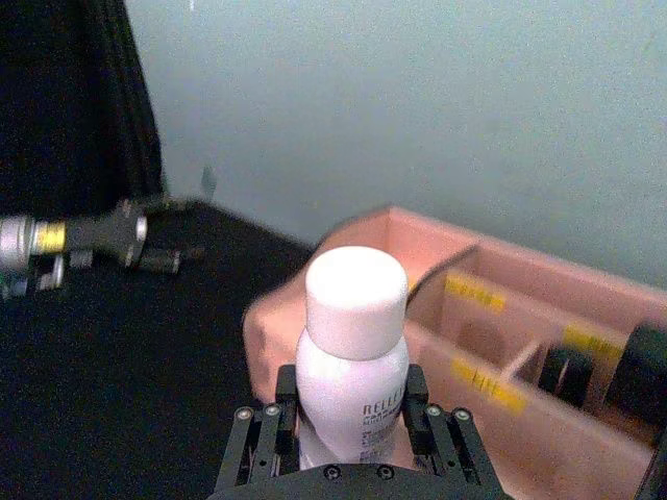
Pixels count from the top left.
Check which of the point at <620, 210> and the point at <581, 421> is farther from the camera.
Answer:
the point at <620, 210>
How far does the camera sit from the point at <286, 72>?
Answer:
0.590 m
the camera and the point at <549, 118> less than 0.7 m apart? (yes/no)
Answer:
yes
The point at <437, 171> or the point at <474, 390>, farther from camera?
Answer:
the point at <437, 171>
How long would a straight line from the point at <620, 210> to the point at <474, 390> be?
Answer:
0.216 m
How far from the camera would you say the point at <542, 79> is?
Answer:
0.359 m
